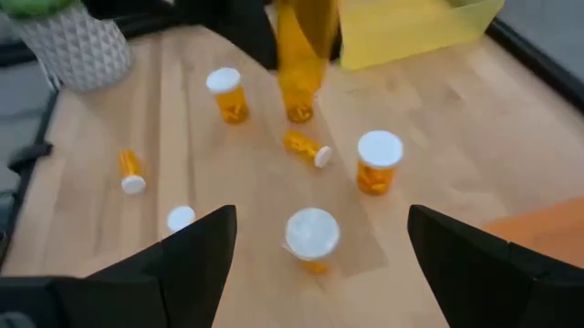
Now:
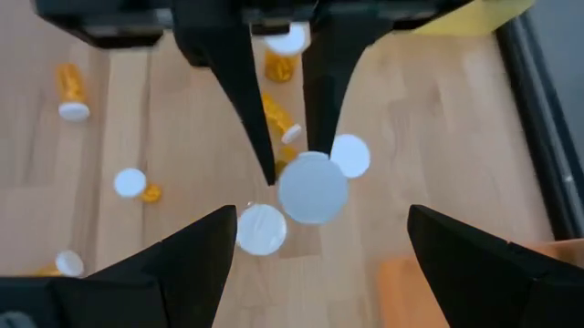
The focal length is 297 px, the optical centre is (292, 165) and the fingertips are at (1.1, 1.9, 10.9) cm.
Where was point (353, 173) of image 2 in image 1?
[385, 162]
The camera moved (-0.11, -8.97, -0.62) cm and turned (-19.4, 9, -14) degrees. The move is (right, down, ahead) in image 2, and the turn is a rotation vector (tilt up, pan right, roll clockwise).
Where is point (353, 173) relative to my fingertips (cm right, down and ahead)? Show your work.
Match in image 1: (385, 162)
Lens distortion: small
Corrected for the turn = (385, 162) rotated by (19.4, -9, 14) degrees = (350, 78)
Shift in y = 78 - 173 = -95 px
Pixels from centre = 78 - 165 = -87 px
Depth = (focal length * move down - pixels from centre * move ahead) / shift = (297 * (-8.97) - (-87) * (-0.62)) / (-95) = (-2664.09 - 53.94) / (-95) = -2718.03 / (-95) = 28.6 cm
Right of the camera = (x - centre x) * depth / focal length = (353 - 292) * 28.6 / 297 = 5.9 cm
Down from the camera = (y - centre y) * depth / focal length = (173 - 165) * 28.6 / 297 = 0.8 cm
From the fingertips = (right, down, depth) - fingertips = (5.9, 0.8, 28.6) - (1.1, 1.9, 10.9) = (4.8, -1.1, 17.7) cm
Between the fingers? no
